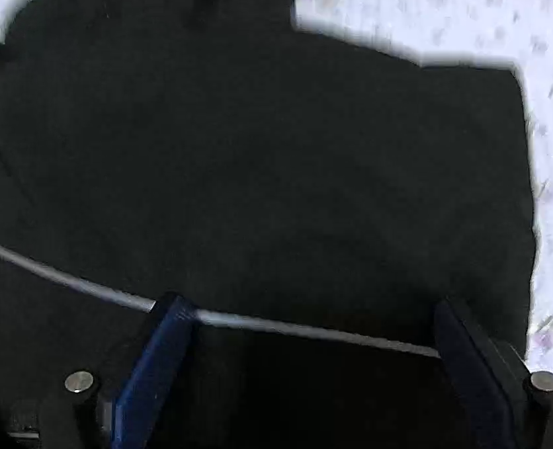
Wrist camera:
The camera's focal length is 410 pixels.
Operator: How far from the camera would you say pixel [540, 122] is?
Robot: About 0.234 metres
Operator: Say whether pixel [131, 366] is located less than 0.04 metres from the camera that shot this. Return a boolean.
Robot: False
